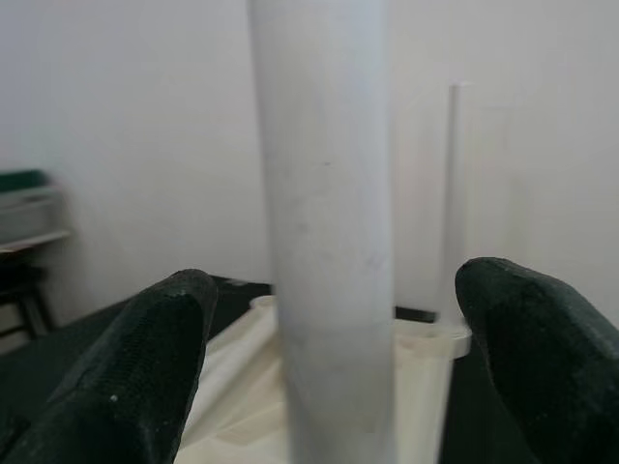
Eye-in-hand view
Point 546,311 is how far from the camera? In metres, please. Relative to the camera, point 546,311 sits at a depth of 0.068 m.
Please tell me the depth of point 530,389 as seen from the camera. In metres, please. In camera coordinates, point 530,389 has a depth of 0.070 m.
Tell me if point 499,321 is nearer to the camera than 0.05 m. no
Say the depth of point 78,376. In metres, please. The camera sees point 78,376 at a depth of 0.061 m.
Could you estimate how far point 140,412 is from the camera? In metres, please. The camera is separated from point 140,412 by 0.061 m.
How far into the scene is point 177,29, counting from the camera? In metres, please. From the lens, point 177,29 is about 0.782 m away.
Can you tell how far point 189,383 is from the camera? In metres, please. The photo places point 189,383 at a depth of 0.077 m.
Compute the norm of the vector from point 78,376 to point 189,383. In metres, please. The actual distance between point 78,376 and point 189,383 is close to 0.022 m.
